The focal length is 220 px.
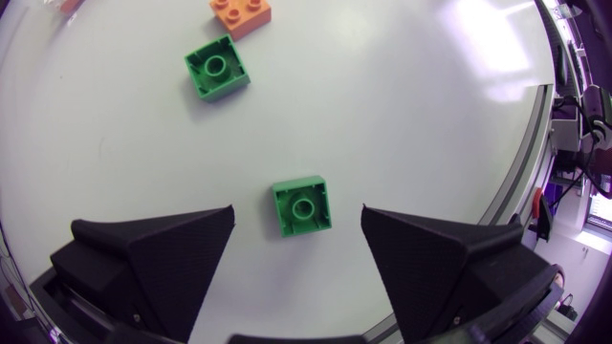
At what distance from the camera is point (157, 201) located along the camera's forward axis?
0.454 feet

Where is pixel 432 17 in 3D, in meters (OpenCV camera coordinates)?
(0.131, -0.134, 0.147)

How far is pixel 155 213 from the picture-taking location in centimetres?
13.9

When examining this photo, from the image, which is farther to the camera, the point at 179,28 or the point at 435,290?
the point at 179,28

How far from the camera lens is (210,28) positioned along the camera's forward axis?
0.430 feet

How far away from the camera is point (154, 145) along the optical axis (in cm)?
13.5

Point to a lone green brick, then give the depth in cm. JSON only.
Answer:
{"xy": [301, 206], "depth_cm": 13.6}

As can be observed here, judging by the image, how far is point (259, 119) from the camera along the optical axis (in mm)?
141

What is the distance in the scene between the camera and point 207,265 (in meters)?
0.08

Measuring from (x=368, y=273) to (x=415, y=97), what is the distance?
0.504 feet

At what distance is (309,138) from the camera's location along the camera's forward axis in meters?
0.15

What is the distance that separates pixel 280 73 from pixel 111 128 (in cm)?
14.6

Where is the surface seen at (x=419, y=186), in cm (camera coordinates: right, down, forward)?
(10.2, 2.6, 15.9)

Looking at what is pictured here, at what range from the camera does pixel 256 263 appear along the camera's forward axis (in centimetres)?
15.1

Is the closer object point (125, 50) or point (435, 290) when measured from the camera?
point (435, 290)

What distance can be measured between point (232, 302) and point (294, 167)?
13.2cm

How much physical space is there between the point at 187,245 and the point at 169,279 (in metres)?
0.01

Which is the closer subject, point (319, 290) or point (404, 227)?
point (404, 227)
